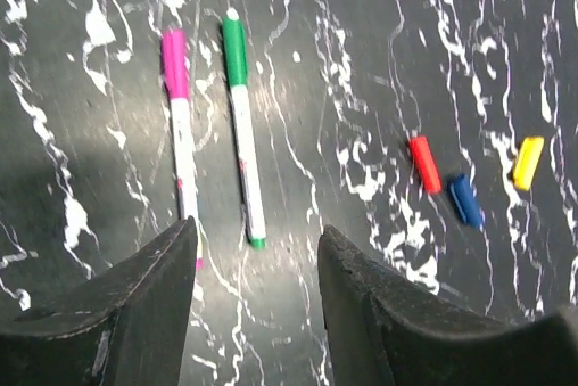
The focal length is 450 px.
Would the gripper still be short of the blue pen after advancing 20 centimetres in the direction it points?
no

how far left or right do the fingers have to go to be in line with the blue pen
right: 14.7 centimetres

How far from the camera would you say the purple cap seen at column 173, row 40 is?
25.4 centimetres

